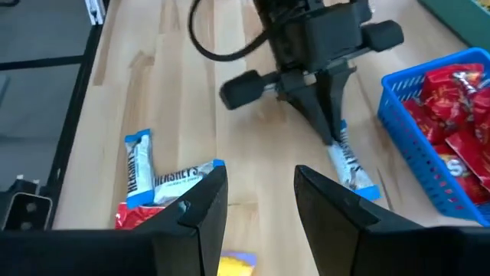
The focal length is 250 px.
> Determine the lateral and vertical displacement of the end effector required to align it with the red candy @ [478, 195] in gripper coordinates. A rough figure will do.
The gripper should go 21 centimeters to the right and 8 centimeters down.
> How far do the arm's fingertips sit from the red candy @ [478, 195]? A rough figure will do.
About 24 centimeters straight-line.
